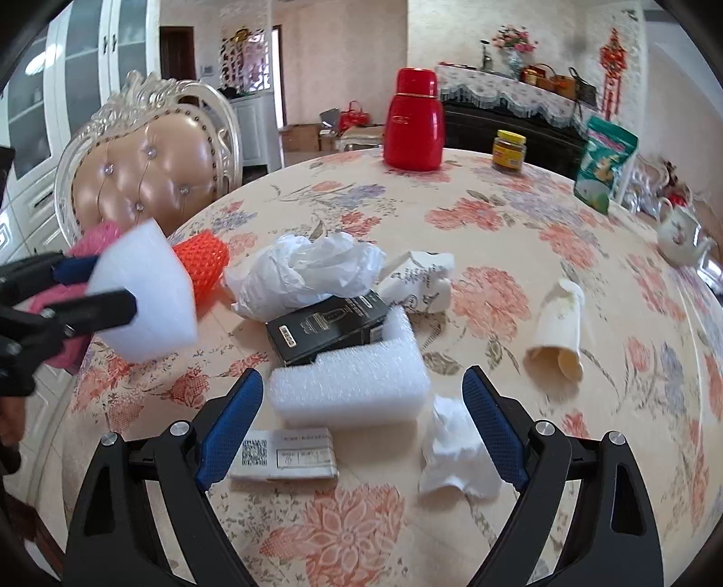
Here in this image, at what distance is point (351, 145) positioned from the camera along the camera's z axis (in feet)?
8.673

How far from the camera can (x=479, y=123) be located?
1725mm

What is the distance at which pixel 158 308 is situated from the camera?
0.118 meters

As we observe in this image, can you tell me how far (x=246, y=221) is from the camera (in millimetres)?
386

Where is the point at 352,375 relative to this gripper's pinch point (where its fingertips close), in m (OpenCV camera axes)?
(-0.007, 0.005, 0.018)

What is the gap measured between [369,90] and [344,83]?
381mm

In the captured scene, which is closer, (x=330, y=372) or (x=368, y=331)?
(x=330, y=372)

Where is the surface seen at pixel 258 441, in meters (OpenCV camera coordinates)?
(-0.065, 0.088, 0.146)

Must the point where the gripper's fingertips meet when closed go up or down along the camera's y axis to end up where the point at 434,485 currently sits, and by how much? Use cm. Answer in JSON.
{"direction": "down", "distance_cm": 6.9}

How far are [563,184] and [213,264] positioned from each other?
88.1cm

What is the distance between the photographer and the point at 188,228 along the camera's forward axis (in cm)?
38.4

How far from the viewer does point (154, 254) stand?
0.124m

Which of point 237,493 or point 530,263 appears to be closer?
point 237,493

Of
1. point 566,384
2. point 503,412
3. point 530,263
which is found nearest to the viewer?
point 503,412

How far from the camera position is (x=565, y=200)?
0.513m

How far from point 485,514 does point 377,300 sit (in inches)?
6.75

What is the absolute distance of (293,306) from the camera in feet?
0.650

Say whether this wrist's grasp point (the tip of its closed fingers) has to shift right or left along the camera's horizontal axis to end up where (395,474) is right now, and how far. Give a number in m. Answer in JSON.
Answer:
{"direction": "right", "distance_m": 0.019}

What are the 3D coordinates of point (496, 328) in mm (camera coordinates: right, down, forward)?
(124, 28, 238)

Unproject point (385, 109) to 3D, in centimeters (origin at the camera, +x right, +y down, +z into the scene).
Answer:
(30.0, -261.6, 319.8)

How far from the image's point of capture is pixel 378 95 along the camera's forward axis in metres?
3.078

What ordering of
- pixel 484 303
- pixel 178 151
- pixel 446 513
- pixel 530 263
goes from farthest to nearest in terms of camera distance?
pixel 178 151, pixel 530 263, pixel 484 303, pixel 446 513

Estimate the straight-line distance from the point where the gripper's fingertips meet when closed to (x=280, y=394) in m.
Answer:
0.048

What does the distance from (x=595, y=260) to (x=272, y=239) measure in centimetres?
49.6

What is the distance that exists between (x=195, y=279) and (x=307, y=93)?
424.1cm

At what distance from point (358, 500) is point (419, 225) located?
0.338 metres
